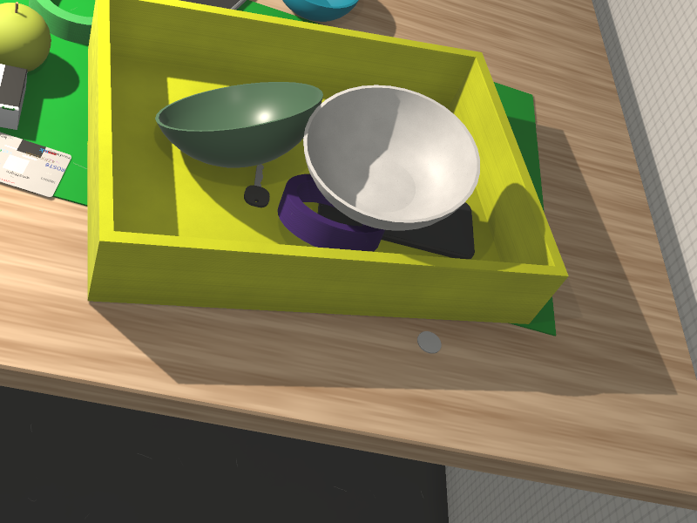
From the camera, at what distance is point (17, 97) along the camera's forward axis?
78.8 centimetres

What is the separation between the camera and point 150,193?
799 mm

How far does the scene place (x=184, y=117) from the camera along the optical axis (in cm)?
85.6

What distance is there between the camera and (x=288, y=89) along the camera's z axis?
0.870 meters

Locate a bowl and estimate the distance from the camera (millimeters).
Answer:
(240, 113), 883 millimeters

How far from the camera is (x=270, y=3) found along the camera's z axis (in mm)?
1041

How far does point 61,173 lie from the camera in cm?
78.3

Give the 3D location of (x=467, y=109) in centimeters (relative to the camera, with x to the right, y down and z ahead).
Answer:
(12.7, -16.3, 97.9)

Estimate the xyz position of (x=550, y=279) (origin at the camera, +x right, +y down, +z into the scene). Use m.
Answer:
(0.177, 0.016, 0.800)

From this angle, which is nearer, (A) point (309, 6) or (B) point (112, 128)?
(B) point (112, 128)

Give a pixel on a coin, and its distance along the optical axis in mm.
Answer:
[429, 342], 801 mm

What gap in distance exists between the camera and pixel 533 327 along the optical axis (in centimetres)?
85.5

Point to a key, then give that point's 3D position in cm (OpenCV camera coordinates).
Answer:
[257, 191], at (-8.4, -6.4, 83.8)

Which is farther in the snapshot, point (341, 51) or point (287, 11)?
point (287, 11)

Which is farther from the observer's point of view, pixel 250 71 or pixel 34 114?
pixel 250 71

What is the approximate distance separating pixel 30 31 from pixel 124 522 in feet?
2.581

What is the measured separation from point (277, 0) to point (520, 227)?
40.7cm

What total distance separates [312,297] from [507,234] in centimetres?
22.8

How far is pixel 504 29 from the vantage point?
1.173 meters

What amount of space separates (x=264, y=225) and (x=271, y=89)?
0.146m
